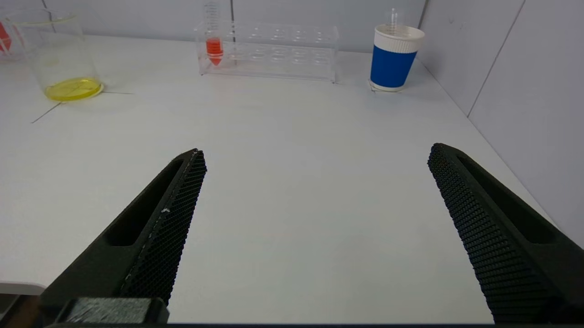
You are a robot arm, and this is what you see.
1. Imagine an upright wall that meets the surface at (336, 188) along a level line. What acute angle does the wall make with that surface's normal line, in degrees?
approximately 0°
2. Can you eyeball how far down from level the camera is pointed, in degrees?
approximately 39°
